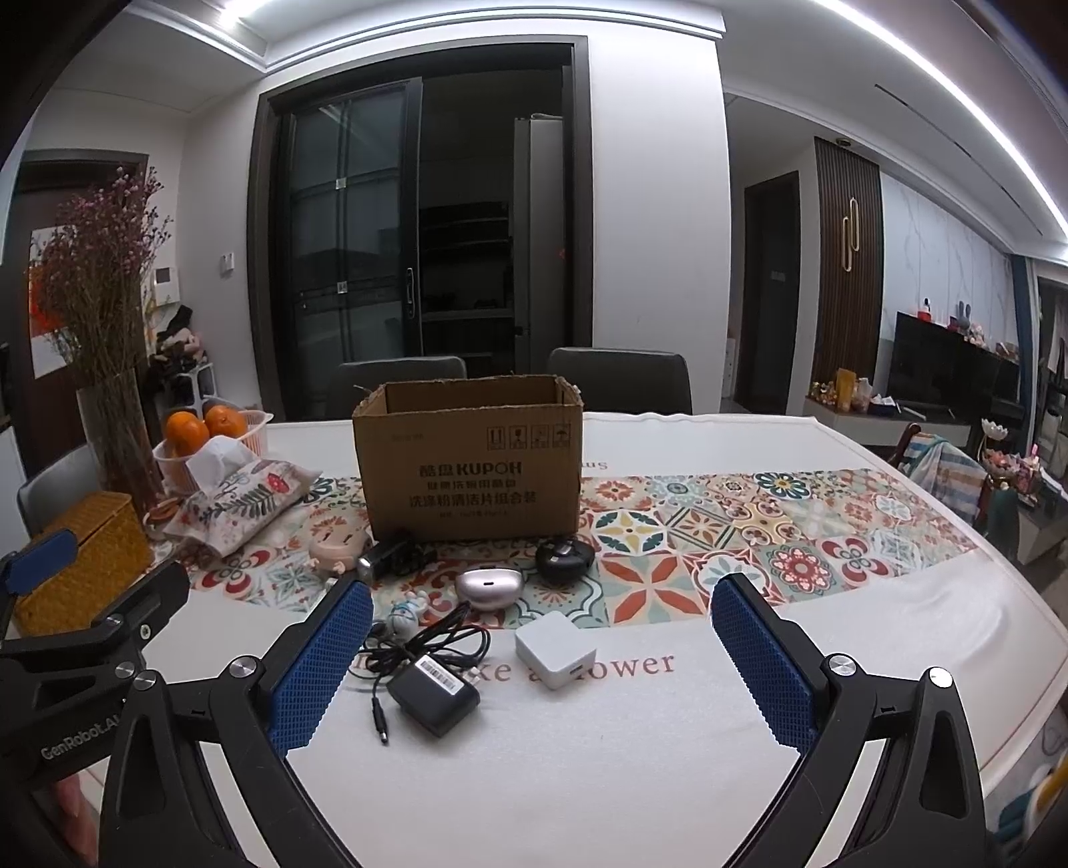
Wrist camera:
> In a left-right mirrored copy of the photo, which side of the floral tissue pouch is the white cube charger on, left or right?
left
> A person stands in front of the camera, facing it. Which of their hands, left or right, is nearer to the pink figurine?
right
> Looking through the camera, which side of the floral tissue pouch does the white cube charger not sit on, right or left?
left
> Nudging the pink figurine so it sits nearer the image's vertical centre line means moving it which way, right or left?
right
